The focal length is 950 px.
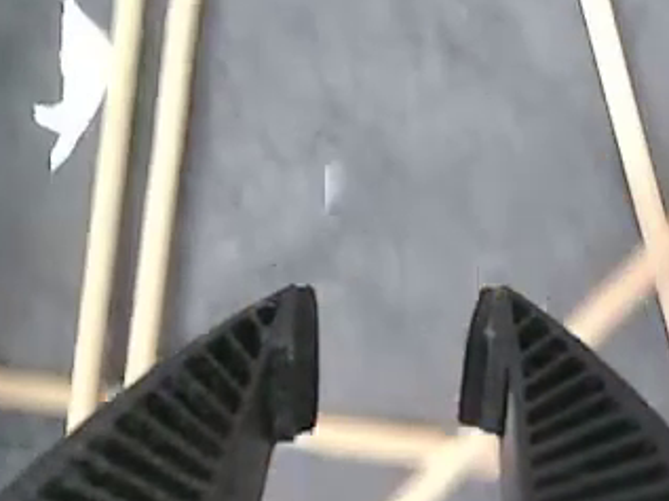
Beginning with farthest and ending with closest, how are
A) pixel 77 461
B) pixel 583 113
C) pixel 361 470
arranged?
pixel 361 470, pixel 583 113, pixel 77 461

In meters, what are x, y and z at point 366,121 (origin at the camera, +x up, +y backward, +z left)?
(0.028, -0.203, -0.007)

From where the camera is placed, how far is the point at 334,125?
204 millimetres

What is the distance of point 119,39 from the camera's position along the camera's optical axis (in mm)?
200

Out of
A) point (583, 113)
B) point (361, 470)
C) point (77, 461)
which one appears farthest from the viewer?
point (361, 470)

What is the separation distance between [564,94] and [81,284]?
0.114 meters

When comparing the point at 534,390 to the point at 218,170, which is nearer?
the point at 534,390

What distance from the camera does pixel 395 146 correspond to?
8.03 inches

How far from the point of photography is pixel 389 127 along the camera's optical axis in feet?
0.666

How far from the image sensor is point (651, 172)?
0.199m

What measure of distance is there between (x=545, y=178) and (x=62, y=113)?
10.5cm

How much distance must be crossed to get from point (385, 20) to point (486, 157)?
0.037 metres

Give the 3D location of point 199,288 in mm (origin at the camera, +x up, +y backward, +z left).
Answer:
(-8, -215, 30)

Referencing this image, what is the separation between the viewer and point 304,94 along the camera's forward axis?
0.203 meters

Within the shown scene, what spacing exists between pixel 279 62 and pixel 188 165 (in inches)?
1.19

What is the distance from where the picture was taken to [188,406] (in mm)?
111

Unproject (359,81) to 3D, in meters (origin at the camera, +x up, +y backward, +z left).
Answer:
(0.036, -0.201, -0.005)

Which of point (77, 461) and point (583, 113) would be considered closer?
point (77, 461)

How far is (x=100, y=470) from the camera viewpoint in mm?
98

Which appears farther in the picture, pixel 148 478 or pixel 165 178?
pixel 165 178

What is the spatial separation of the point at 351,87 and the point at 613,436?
0.379 feet

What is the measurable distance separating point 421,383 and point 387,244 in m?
0.033

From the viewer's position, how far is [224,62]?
0.664 feet
